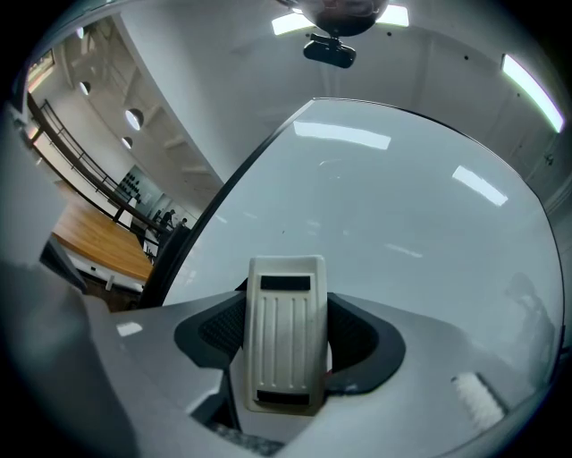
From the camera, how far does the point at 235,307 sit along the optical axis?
0.07 meters

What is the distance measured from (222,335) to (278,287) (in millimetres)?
44

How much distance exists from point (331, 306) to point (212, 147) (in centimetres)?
258.1

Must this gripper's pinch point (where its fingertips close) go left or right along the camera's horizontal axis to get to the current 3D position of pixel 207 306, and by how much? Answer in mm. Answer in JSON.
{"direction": "left", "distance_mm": 37}

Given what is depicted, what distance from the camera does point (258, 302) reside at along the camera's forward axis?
0.08 metres

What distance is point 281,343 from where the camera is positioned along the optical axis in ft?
0.21

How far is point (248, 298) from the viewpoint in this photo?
0.08 metres

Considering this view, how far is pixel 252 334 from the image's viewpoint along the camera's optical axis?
7.0cm

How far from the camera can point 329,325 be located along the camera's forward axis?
0.07m

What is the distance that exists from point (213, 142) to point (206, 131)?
216 mm

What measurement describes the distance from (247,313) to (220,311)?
0.068ft

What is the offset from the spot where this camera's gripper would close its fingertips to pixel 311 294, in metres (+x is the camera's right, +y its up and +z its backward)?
(0.022, 0.012, 0.032)

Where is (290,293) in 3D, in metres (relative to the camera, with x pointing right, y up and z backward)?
(0.002, -0.042, -0.077)

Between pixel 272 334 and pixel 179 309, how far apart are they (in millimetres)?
55

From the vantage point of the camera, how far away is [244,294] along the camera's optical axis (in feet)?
0.27

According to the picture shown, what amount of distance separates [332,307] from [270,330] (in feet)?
0.13

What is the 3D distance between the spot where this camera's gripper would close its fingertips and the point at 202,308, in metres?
0.06

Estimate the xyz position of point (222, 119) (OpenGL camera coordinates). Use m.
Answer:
(-1.027, 1.729, -1.750)

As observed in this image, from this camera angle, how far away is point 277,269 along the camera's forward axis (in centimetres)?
8.3

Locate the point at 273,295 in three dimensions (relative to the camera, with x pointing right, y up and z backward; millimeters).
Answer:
(-7, -43, -77)

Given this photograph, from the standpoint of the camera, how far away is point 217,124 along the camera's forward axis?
1.75m
